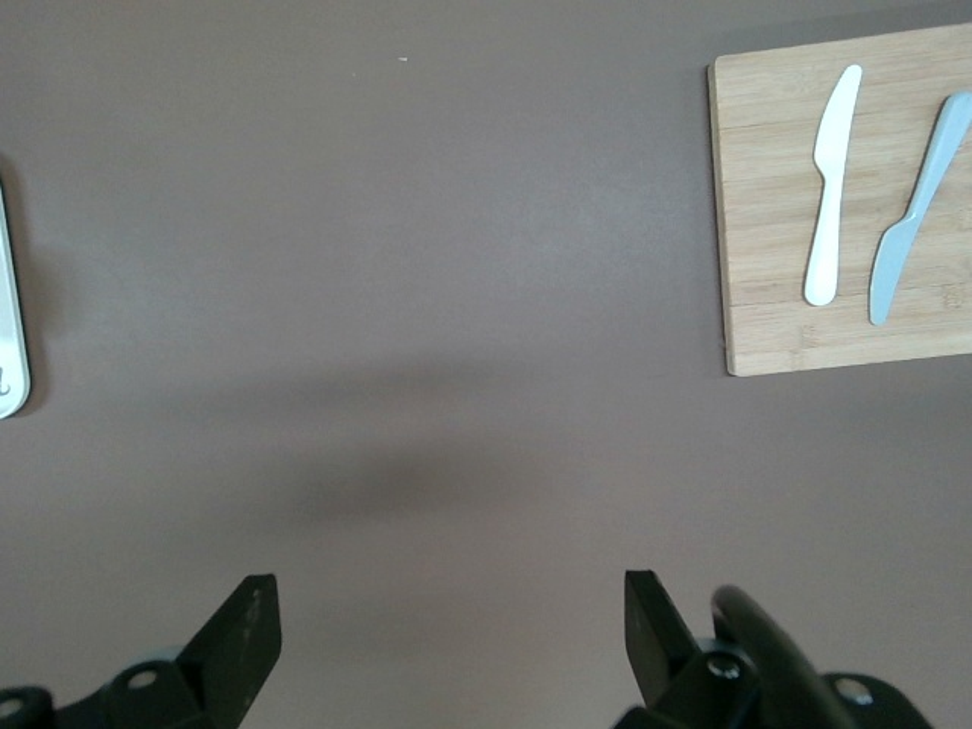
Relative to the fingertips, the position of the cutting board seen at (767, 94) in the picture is higher.
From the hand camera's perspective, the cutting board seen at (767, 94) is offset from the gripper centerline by 0.226 m up.
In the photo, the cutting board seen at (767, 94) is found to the right of the gripper.
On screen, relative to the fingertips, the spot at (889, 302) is higher.
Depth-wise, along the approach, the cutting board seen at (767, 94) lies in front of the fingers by 0.288 m.
